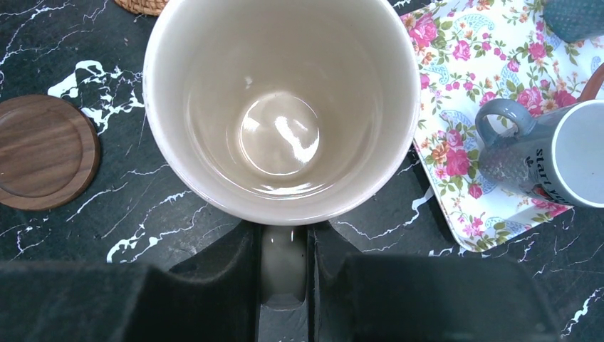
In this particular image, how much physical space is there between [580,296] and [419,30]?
29.0cm

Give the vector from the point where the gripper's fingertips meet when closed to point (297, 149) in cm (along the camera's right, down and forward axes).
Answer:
(0.5, -3.0, 0.3)

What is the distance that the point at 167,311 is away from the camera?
0.043 m

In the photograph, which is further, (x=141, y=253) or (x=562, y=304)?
(x=562, y=304)

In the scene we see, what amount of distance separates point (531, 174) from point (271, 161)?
0.594 ft

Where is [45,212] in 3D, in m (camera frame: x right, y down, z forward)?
(-0.202, 0.030, 0.239)

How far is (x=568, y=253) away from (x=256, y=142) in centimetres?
31.9

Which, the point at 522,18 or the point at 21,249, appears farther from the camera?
the point at 522,18

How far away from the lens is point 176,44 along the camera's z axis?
4.04 inches

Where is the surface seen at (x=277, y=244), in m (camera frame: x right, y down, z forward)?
(-0.009, 0.026, 0.115)

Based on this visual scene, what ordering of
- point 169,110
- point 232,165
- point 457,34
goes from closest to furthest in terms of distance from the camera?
1. point 169,110
2. point 232,165
3. point 457,34

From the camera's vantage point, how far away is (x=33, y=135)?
23.5 cm

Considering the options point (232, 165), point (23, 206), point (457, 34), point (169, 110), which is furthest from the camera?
point (457, 34)

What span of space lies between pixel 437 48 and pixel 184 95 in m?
0.252

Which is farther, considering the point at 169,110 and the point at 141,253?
the point at 141,253

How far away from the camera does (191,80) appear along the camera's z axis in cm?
11.4

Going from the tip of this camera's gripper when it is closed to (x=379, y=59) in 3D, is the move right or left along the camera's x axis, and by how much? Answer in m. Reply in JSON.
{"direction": "right", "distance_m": 0.036}

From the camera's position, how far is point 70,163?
237 millimetres

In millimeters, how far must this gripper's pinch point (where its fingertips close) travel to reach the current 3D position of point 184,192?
135

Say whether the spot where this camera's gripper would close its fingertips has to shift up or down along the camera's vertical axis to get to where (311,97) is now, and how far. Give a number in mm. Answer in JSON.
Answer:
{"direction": "up", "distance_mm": 54}

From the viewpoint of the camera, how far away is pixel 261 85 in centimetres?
14.5

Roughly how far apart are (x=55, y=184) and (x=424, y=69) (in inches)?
12.59

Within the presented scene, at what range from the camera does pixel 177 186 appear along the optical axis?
0.825 feet

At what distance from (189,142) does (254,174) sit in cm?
4.5

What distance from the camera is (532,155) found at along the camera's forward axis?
204 mm

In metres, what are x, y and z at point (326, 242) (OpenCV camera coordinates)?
(0.007, 0.021, 0.094)

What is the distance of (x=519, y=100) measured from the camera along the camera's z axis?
0.285 meters
